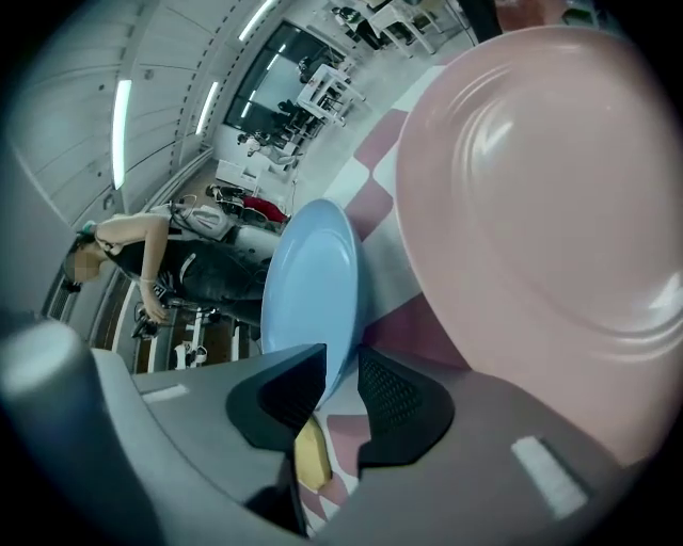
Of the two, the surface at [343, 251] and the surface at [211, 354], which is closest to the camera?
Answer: the surface at [343, 251]
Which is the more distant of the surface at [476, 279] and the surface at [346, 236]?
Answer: the surface at [346, 236]
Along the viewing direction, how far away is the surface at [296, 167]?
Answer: approx. 350.6 cm
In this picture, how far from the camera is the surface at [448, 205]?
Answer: approx. 9.3 cm
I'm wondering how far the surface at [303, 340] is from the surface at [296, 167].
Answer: approx. 432.2 cm
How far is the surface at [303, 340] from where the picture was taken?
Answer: approx. 19.3 cm
